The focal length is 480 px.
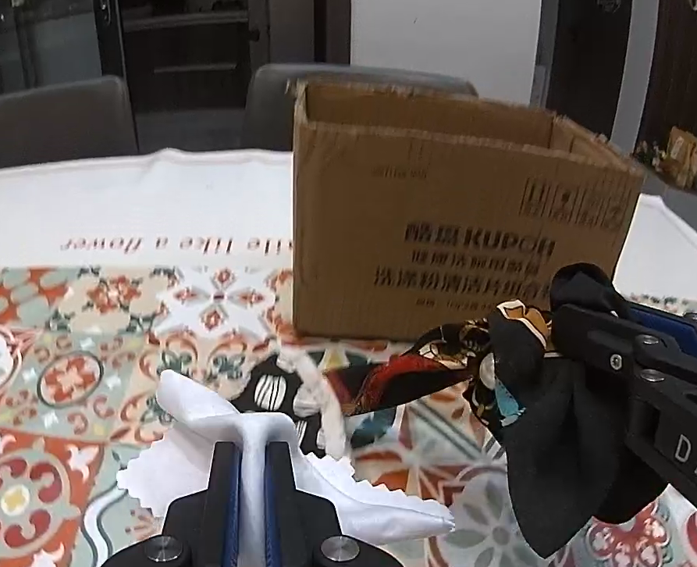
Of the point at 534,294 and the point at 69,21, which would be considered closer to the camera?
the point at 534,294

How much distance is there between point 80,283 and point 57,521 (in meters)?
0.231

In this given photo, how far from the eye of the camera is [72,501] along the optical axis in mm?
209

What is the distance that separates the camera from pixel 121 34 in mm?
1282

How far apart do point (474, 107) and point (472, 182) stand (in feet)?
0.491

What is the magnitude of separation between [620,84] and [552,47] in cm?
96.4

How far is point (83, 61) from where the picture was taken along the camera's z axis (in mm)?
1331

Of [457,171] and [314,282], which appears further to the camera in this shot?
[314,282]

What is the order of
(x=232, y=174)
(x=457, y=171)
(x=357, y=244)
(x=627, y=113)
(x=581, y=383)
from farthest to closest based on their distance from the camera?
(x=627, y=113), (x=232, y=174), (x=357, y=244), (x=457, y=171), (x=581, y=383)

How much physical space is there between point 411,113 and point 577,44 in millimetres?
3275

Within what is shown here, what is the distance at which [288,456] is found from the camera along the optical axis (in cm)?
10.5

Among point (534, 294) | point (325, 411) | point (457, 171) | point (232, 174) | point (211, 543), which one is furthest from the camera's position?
point (232, 174)

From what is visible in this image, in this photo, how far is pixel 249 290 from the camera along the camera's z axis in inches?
15.01

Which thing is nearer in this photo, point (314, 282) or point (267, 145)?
point (314, 282)

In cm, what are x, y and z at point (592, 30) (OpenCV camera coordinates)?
(169.6, -167.4, 257.3)

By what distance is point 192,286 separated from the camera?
0.379 m

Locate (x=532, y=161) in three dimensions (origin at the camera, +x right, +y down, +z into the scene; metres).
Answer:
(0.111, -0.073, 0.264)

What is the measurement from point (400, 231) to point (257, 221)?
0.230m

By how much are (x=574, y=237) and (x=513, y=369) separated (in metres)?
0.174

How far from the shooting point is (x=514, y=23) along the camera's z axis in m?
1.262

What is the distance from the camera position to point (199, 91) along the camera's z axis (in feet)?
10.161

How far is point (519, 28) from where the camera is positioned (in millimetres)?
1272

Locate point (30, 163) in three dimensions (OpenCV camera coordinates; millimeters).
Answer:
(-498, -210, 634)
